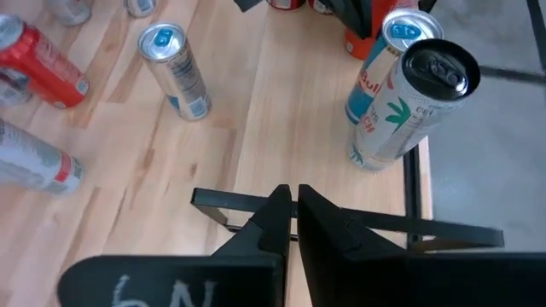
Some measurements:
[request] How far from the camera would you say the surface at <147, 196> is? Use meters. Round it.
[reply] The surface at <147, 196> sits about 0.36 meters away.
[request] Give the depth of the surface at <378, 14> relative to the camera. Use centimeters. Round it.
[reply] About 31 centimeters.
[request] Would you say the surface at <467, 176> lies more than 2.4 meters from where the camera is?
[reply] No.
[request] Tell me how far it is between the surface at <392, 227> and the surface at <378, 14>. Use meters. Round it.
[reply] Around 0.25 meters.
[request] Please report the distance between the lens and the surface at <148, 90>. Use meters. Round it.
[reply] Roughly 0.42 meters from the viewpoint.
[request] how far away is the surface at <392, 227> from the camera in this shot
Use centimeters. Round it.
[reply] Somewhere near 17 centimeters.
